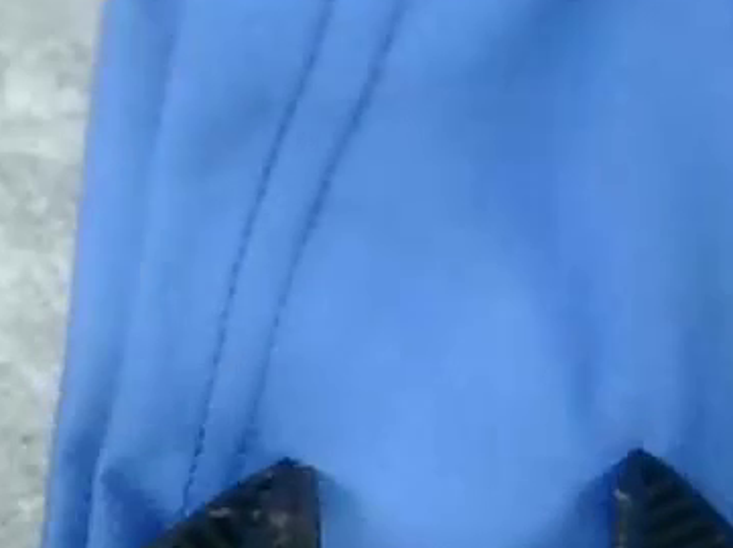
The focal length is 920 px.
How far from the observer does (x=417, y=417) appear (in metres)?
0.11

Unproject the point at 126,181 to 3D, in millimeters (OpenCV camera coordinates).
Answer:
(-26, -10, 102)

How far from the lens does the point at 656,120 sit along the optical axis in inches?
4.07

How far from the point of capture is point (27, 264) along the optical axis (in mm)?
105

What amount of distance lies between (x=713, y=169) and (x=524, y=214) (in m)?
0.02

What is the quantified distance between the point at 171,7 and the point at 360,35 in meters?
0.02

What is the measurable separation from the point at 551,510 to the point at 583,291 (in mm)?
29

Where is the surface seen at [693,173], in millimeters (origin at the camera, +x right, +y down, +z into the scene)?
(37, -11, 105)

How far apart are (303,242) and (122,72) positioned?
0.03 metres

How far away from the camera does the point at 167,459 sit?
0.371 feet

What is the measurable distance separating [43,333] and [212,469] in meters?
0.03

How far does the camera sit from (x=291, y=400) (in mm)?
113

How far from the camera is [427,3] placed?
9.7cm

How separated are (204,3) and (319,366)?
4.3 cm

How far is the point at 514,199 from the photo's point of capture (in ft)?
0.35

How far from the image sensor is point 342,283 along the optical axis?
10.8cm

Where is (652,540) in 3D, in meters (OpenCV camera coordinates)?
(0.032, 0.030, 0.101)

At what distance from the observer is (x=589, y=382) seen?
113 mm
